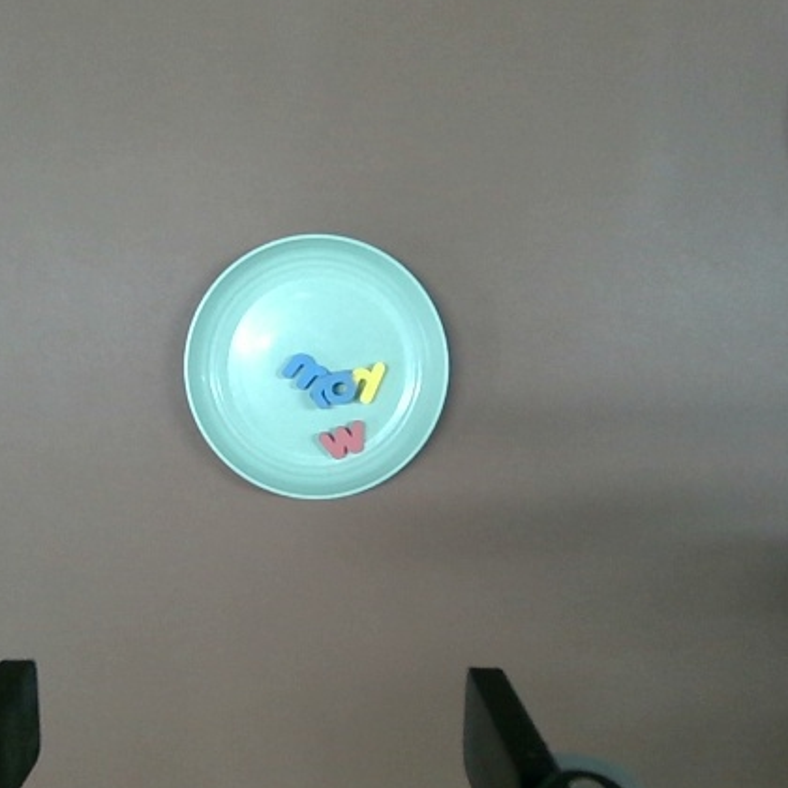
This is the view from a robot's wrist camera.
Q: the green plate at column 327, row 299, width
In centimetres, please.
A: 19.9cm or so.
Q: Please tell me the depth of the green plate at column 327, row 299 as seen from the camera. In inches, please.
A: Approximately 22.3in.
